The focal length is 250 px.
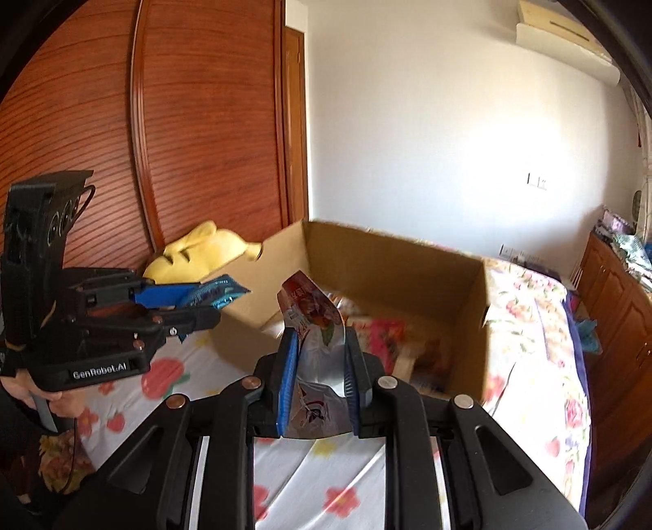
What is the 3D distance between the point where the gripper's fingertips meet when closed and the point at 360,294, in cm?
30.3

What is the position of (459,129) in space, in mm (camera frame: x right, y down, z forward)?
(915, -953, 1270)

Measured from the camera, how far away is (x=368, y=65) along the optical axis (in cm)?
132.6

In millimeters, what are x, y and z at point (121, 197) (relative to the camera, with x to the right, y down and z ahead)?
(-603, -233, 562)

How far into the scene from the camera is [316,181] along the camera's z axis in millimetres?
2107

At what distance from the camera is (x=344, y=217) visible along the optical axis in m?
2.15

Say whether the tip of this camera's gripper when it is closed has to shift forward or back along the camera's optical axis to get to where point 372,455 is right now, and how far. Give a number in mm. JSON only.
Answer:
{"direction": "forward", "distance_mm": 73}

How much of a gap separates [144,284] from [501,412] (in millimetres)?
398

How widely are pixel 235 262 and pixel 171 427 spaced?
274 mm

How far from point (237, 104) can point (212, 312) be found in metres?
0.96

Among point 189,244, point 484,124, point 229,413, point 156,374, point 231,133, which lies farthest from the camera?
point 484,124

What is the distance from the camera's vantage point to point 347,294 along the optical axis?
0.43 metres

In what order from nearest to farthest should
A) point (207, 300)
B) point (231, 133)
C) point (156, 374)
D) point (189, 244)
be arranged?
point (207, 300) < point (156, 374) < point (189, 244) < point (231, 133)

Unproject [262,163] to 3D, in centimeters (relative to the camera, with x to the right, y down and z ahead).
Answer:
(-25.0, -48.4, 100.8)

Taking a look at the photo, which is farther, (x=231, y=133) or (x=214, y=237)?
(x=231, y=133)

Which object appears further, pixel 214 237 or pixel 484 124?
pixel 484 124

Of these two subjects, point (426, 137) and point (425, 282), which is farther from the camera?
point (426, 137)

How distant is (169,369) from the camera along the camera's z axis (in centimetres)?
29.2

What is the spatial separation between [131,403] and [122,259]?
586mm

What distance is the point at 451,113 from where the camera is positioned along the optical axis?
124.0 centimetres

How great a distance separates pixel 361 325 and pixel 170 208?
0.73 metres

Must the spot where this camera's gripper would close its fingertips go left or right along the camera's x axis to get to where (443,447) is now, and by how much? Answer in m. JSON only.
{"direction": "right", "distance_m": 0.037}

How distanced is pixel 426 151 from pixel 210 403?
1.84 meters

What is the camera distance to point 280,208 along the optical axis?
47.24 inches

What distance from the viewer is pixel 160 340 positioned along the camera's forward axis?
12.2 cm

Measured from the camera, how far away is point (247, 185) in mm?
978

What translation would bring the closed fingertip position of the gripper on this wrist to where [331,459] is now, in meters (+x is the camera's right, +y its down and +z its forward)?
(0.011, 0.148, 0.072)
